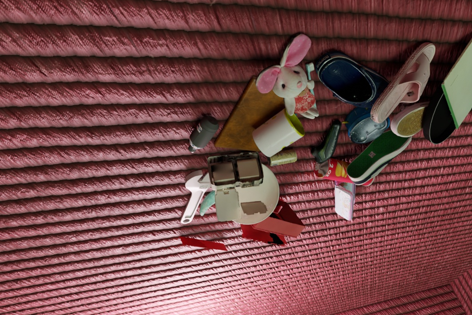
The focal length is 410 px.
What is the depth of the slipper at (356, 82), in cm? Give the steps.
Opposite edges: (315, 61), (378, 97)
Real size across the line of sight: about 17.5 cm
Size in the image = sqrt((378 - 315)^2 + (97 - 61)^2) = 73 px
Distance = focal length * real size / size in the image = 410 * 17.5 / 73 = 98.3 cm
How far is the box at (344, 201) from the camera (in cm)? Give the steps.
Opposite edges: (349, 182), (347, 220)
Real size across the line of sight: about 13.6 cm
Size in the image = sqrt((349 - 347)^2 + (220 - 182)^2) = 38 px
Distance = focal length * real size / size in the image = 410 * 13.6 / 38 = 146.7 cm
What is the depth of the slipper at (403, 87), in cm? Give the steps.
Opposite edges: (434, 45), (376, 122)
Real size across the line of sight: about 23.8 cm
Size in the image = sqrt((434 - 376)^2 + (122 - 45)^2) = 96 px
Distance = focal length * real size / size in the image = 410 * 23.8 / 96 = 101.6 cm
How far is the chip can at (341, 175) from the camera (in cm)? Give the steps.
Opposite edges: (314, 165), (374, 178)
Real size across the line of sight: about 19.7 cm
Size in the image = sqrt((374 - 314)^2 + (178 - 165)^2) = 61 px
Distance = focal length * real size / size in the image = 410 * 19.7 / 61 = 132.4 cm
